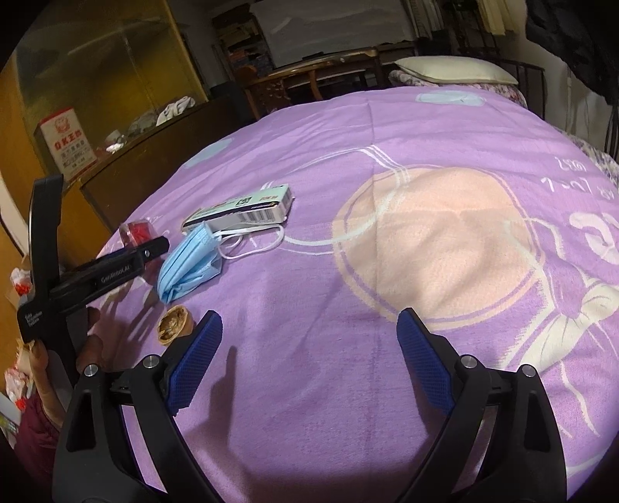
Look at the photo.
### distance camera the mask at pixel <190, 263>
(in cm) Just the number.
16.3

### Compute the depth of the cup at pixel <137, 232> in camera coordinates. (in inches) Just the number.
7.5

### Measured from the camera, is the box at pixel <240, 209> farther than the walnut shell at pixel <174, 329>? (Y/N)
Y

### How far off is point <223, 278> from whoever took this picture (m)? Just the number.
0.177

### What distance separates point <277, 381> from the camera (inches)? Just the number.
4.2

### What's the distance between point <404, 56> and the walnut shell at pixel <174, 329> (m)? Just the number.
3.520

